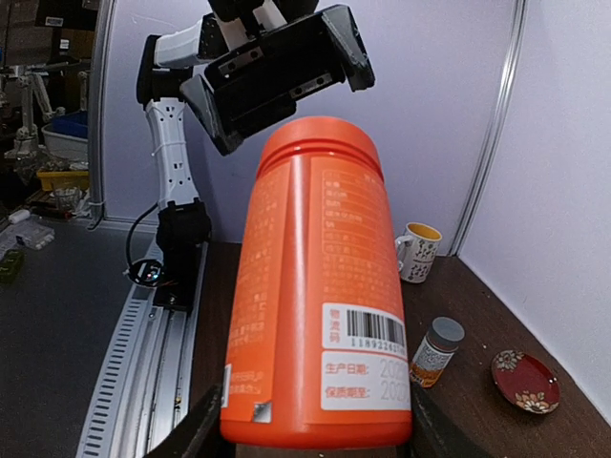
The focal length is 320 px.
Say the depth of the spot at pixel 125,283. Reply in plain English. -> The camera is separated from the spot at pixel 125,283 by 0.517 m.
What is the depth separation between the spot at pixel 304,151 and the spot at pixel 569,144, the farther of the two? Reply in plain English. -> The distance from the camera to the spot at pixel 569,144 exceeds that to the spot at pixel 304,151 by 0.466 m.
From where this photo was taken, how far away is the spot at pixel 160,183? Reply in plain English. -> Along the camera's viewing axis, the spot at pixel 160,183 is 0.506 m out.
